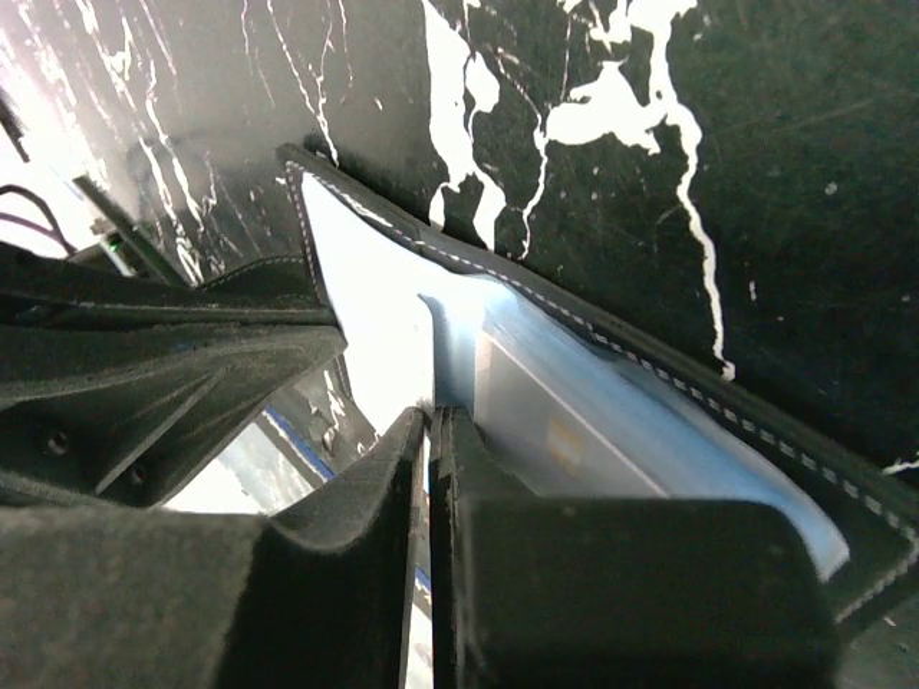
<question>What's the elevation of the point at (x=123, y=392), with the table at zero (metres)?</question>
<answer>0.067</answer>
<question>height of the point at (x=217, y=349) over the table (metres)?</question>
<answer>0.043</answer>
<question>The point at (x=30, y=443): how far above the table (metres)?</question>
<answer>0.089</answer>
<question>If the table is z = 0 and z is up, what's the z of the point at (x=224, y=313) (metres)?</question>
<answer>0.035</answer>
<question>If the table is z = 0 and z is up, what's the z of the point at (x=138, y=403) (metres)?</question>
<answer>0.065</answer>
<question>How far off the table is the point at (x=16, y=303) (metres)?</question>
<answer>0.074</answer>
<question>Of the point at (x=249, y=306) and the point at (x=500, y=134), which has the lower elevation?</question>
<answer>point at (x=500, y=134)</answer>
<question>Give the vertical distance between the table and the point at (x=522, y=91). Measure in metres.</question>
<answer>0.000</answer>
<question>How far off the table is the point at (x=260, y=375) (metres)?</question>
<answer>0.034</answer>
